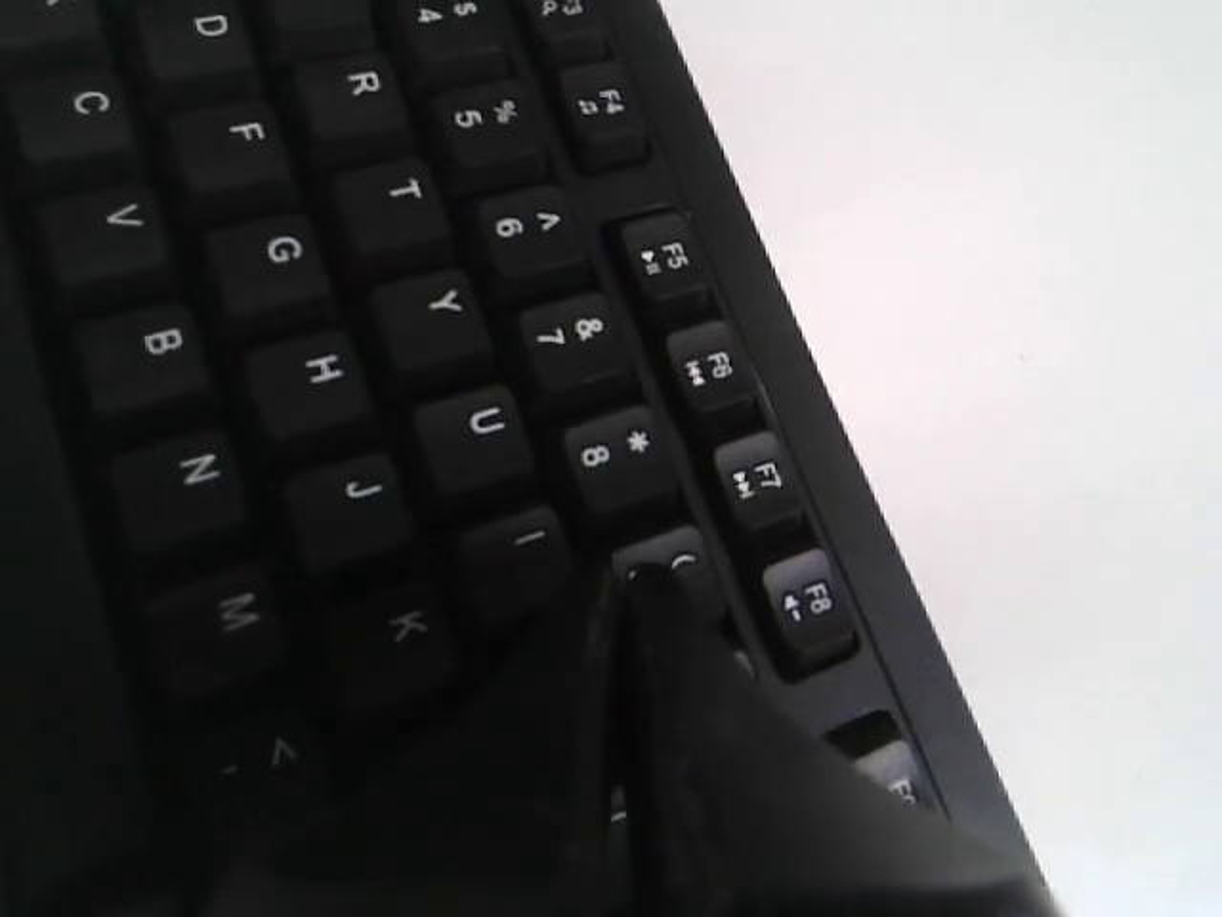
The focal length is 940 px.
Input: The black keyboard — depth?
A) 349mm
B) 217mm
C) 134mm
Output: C)
